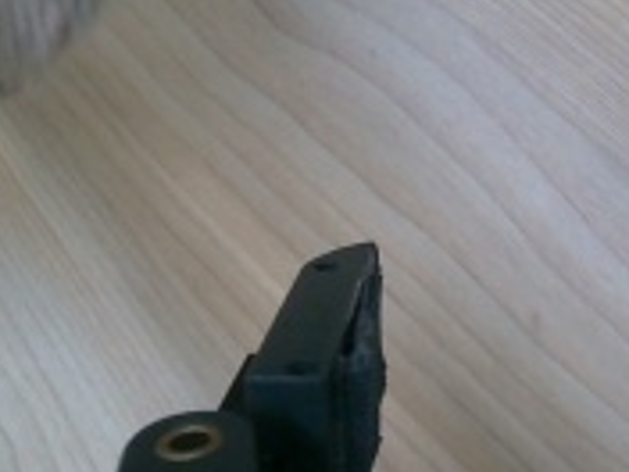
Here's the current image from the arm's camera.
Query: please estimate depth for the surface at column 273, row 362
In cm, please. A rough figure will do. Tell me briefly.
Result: I'd estimate 8 cm.
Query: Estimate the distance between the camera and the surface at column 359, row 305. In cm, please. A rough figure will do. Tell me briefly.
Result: Roughly 9 cm.
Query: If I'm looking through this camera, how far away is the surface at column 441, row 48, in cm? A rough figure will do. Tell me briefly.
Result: 18 cm from the camera.
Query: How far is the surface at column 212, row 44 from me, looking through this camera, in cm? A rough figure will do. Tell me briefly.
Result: Roughly 19 cm.
